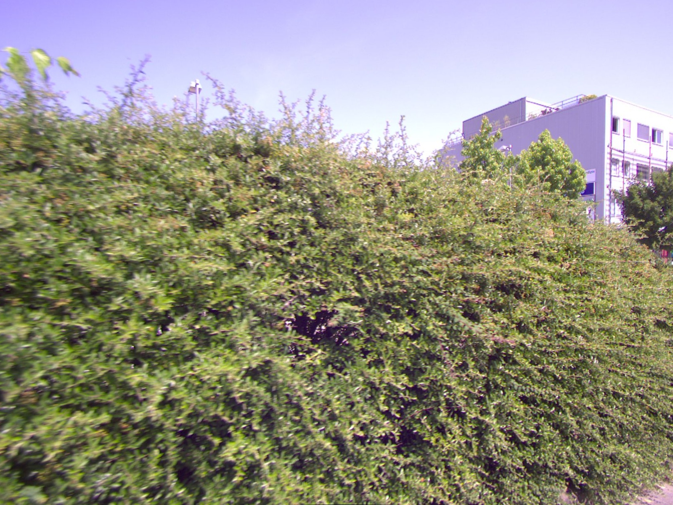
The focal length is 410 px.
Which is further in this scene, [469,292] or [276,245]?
[469,292]

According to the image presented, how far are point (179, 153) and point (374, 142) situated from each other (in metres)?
32.1

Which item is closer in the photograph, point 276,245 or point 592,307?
point 276,245

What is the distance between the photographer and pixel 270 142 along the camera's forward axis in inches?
81.5

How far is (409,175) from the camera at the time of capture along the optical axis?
2.29 metres

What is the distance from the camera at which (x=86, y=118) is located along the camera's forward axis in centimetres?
196

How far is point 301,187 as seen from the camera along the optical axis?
1792 millimetres

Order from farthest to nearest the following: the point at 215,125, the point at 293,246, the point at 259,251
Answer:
the point at 215,125 → the point at 293,246 → the point at 259,251

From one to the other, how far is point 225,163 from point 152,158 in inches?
210

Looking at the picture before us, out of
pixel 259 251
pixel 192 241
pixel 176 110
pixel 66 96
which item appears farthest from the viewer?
pixel 176 110

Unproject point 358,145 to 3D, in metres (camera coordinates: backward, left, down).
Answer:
(-2.68, -0.14, -0.66)

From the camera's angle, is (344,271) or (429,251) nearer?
(344,271)

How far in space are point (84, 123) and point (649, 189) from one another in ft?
112

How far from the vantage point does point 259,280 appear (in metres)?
1.51

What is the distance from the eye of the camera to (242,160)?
33758mm

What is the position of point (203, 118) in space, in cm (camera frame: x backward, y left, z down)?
(-232, 74, -71)

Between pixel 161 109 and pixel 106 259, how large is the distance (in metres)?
1.14

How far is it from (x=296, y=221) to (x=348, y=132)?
1077 mm

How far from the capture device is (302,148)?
199 centimetres

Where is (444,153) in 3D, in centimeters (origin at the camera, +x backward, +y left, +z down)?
(-214, -56, -49)

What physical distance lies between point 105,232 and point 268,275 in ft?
2.24

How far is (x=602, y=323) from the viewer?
2.36m

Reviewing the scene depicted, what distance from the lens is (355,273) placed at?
1772 millimetres
